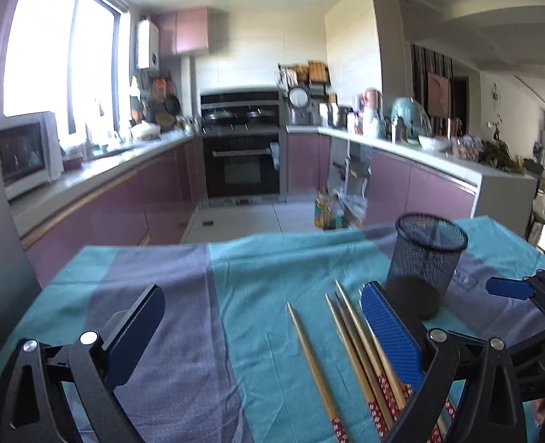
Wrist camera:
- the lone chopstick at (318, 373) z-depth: 17 cm
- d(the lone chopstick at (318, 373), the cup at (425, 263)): 14 cm
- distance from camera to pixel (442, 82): 270 cm
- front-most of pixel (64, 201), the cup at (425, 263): the cup at (425, 263)
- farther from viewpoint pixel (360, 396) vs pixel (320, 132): pixel (320, 132)
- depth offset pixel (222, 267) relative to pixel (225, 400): 14 cm
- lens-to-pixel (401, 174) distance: 111 cm
